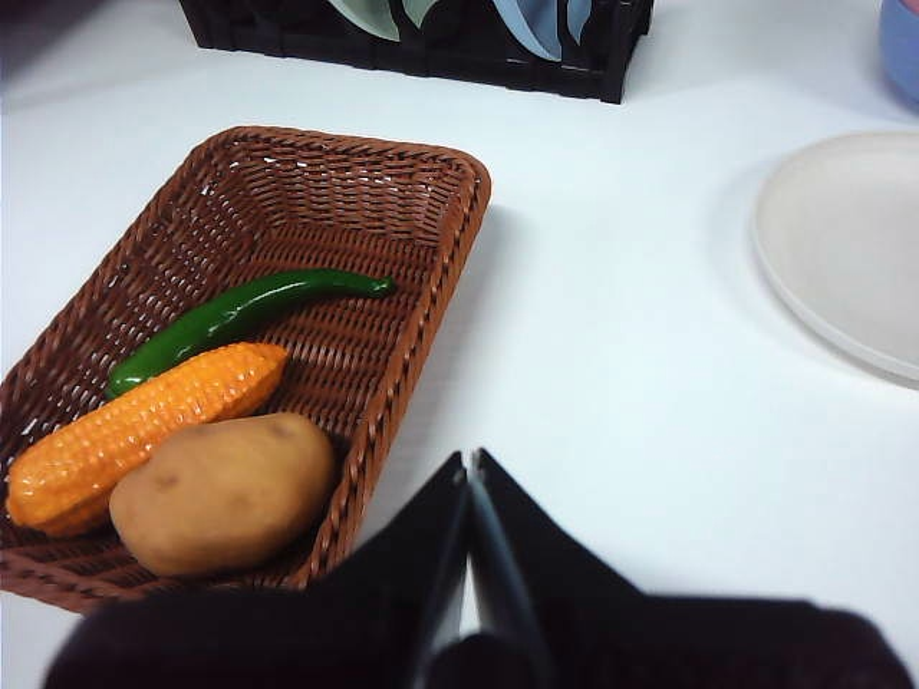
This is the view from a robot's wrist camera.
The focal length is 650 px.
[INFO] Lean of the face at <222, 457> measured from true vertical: 74 deg
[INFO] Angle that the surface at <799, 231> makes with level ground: 17 deg
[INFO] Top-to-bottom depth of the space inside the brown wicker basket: 0.06 meters
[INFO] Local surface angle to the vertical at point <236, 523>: 50 deg
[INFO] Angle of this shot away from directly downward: 37 deg
